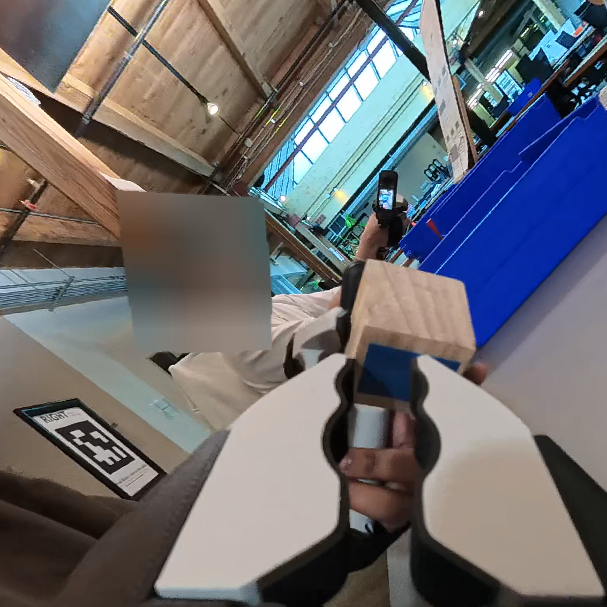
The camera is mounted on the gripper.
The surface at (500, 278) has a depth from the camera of 46.8 centimetres.
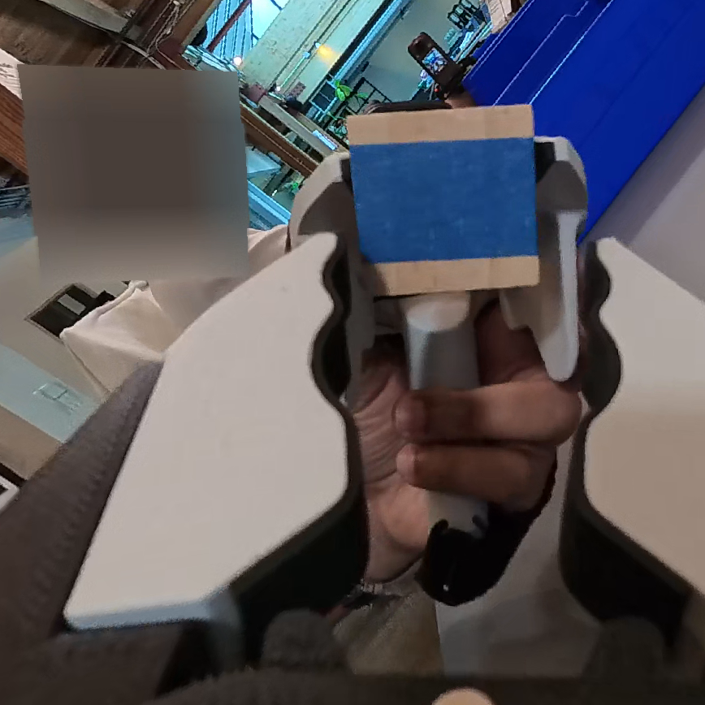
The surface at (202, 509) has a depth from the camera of 7.9 centimetres.
